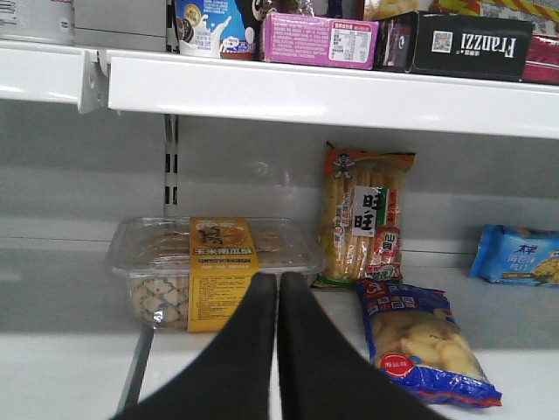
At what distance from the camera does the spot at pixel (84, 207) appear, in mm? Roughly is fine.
645
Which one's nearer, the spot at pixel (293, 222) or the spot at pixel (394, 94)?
spot at pixel (394, 94)
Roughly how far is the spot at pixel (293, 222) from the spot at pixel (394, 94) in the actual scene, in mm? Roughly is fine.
382
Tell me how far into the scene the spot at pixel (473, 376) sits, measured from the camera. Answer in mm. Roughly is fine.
409
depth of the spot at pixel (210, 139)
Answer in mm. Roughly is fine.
622
